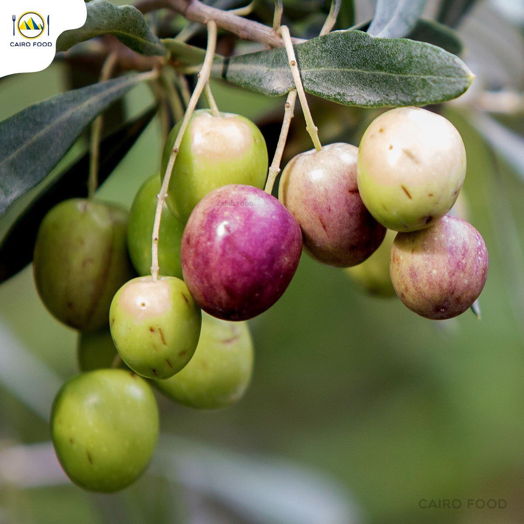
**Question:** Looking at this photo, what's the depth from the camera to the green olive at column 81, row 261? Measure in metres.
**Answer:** 0.180 m

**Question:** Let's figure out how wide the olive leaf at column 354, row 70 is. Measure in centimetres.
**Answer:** 1.3 cm

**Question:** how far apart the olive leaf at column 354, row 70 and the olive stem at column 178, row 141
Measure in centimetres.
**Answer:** 3.3 cm

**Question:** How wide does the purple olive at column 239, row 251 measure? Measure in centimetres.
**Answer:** 1.9 cm

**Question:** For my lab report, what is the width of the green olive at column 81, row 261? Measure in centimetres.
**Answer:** 2.0 cm

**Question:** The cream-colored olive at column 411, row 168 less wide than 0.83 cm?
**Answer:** No

